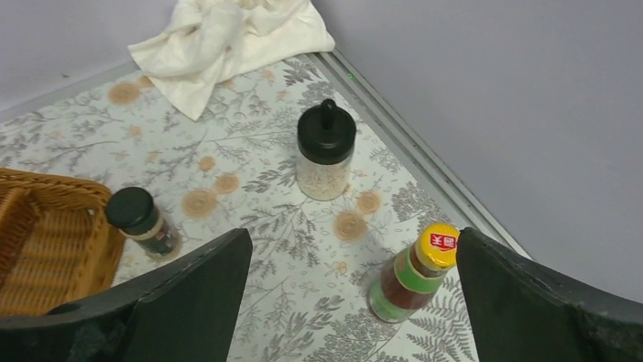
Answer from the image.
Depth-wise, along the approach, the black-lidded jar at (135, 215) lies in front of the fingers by 12.4 centimeters.
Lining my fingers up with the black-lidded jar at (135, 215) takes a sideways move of 19.4 centimeters left.
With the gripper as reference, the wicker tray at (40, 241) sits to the left.
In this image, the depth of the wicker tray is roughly 42.4 centimeters.
